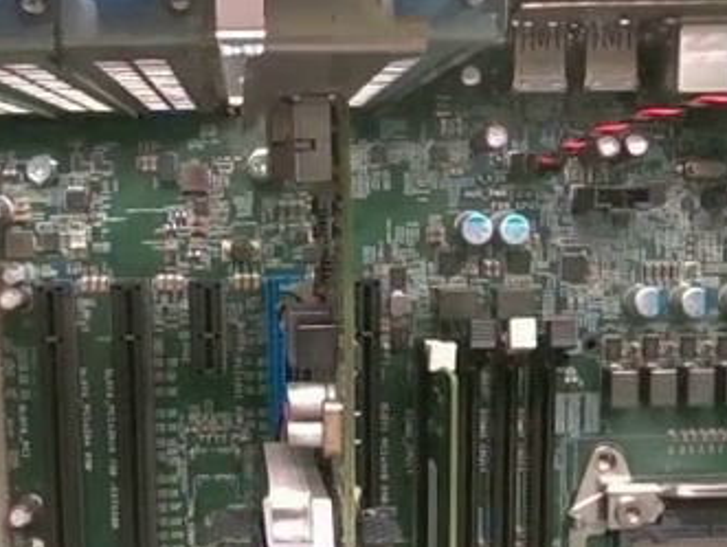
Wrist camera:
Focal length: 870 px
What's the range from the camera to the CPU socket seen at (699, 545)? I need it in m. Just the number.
0.249
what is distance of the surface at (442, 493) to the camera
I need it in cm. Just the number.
23.5
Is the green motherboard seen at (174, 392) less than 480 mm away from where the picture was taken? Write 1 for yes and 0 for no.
1
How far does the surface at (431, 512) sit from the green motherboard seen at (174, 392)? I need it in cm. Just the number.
7.5
